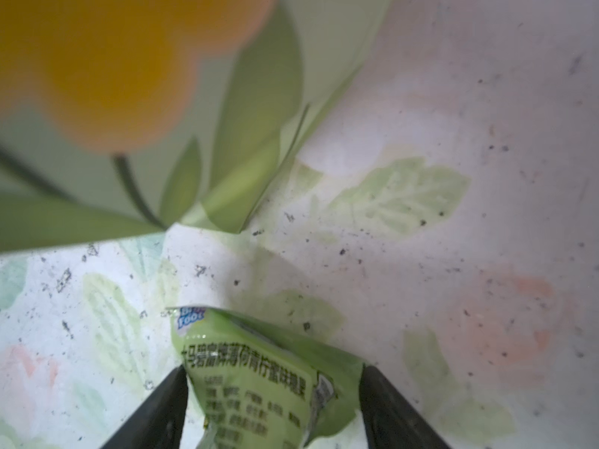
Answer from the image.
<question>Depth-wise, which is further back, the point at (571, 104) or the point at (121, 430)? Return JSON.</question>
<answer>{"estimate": "point at (571, 104)"}</answer>
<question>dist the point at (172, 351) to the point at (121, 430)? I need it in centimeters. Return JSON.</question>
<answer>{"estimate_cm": 5.3}</answer>
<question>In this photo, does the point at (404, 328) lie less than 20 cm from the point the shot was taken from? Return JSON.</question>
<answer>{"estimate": true}</answer>
